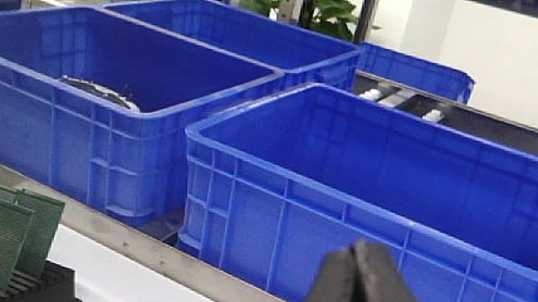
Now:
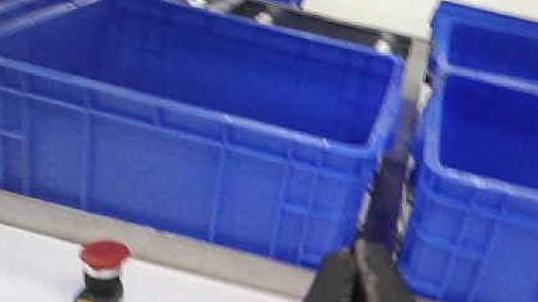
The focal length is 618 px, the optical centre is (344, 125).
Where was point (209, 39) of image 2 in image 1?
[389, 137]
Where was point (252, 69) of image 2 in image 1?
[426, 169]
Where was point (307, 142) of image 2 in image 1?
[487, 259]
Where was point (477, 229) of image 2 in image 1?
out of view
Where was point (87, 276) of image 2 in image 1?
out of view
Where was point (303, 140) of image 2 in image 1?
[484, 256]
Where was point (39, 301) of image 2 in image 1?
out of view
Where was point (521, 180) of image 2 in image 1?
out of view
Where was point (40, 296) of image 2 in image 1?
out of view
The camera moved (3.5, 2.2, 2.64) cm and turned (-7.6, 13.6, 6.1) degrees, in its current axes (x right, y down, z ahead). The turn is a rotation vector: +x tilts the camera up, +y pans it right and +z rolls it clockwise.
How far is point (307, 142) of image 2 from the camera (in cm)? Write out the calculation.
Match in image 1: (487, 259)
Lens distortion: small
With the camera's turn undone = (487, 259) rotated by (7.6, -13.6, -6.1) degrees = (345, 165)
Shift in x = 345 - 307 = 38 px
Pixels from centre = 345 - 344 = 1 px
Depth = (focal length · move right - pixels from centre · move ahead) / shift = (618 · 3.5 - 1 · 2.64) / 38 = (2163 - 2.64) / 38 = 2160.36 / 38 = 56.9 cm
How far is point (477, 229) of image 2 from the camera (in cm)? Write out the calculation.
Match in image 1: out of view, so can't triangulate
Estimated depth ≈ 57.4 cm
